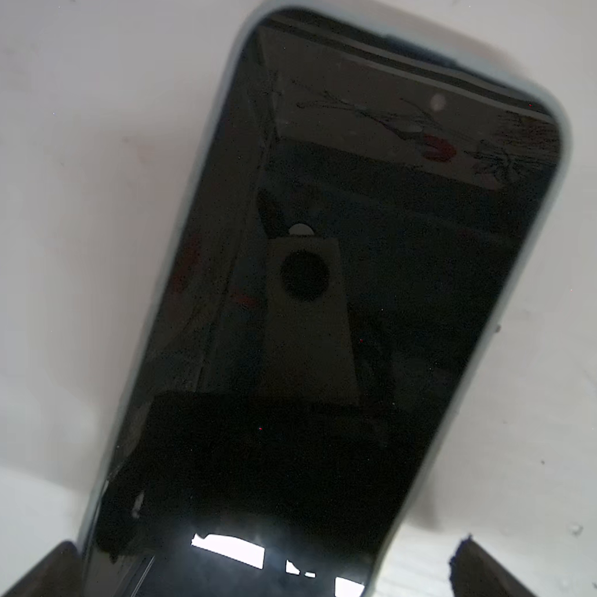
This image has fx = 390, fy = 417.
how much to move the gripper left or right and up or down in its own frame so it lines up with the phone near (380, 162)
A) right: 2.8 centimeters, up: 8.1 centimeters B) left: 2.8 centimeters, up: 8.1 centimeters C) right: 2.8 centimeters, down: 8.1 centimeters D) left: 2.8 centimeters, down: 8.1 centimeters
A
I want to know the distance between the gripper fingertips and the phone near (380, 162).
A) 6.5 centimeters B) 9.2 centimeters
B
